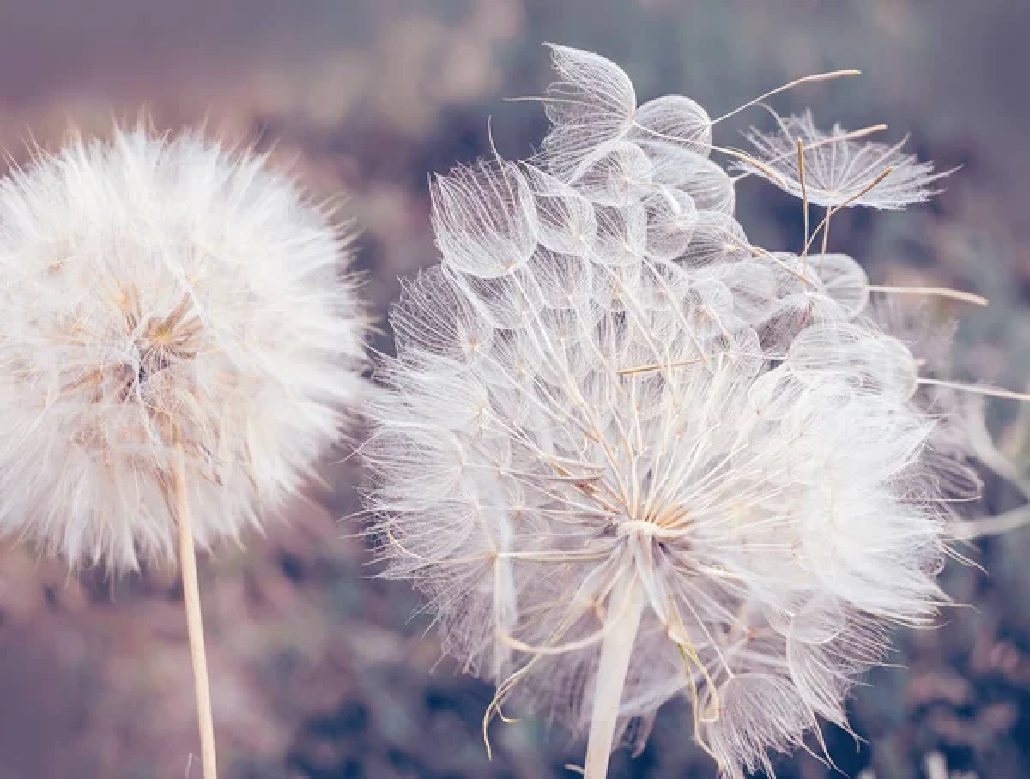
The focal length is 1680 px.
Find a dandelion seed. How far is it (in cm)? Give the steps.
Position in the image: (842, 167)
Edges: (749, 139), (939, 191)
Size in pixels = sqrt((939 - 749)**2 + (191 - 139)**2) = 197 px
True size ~ 2.6 cm
Distance from the camera = focal length * true size / size in pixels = 1680 * 2.6 / 197 = 22.2 cm
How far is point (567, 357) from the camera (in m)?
0.22
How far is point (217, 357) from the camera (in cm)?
22.3
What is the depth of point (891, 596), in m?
0.20
